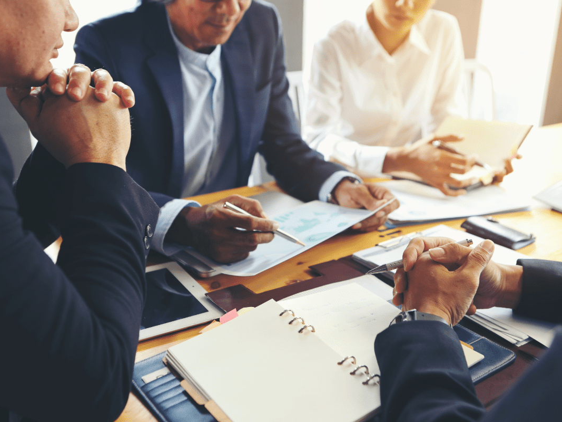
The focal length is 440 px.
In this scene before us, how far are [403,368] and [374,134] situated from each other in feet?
5.51

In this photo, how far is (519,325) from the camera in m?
0.74

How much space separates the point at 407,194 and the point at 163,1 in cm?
95

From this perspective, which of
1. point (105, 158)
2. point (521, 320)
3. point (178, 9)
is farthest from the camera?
point (178, 9)

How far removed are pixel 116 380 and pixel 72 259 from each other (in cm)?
15

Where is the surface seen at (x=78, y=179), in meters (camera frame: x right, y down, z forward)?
(-0.26, -0.04, 0.57)

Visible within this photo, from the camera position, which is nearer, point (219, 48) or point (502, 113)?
point (219, 48)

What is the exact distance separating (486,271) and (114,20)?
47.2 inches

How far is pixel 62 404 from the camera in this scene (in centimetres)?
46

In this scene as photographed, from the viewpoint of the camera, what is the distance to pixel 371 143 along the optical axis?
2.09m

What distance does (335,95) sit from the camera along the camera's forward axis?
1.95 m

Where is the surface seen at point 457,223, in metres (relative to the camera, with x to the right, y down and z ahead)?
(0.47, 0.03, 1.19)

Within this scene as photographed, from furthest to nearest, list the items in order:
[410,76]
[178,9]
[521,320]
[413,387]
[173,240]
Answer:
[410,76]
[178,9]
[173,240]
[521,320]
[413,387]

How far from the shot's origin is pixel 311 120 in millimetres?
1947

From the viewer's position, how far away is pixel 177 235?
1.00 metres

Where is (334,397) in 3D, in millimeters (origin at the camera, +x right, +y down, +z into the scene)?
(67, 232, 551)

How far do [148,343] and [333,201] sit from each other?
74 cm

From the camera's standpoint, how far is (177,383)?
0.60 metres

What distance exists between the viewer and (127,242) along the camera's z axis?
553mm

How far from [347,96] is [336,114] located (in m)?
0.13

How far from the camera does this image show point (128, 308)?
530 mm

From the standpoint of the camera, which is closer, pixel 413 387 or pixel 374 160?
pixel 413 387

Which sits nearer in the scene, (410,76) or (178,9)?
(178,9)
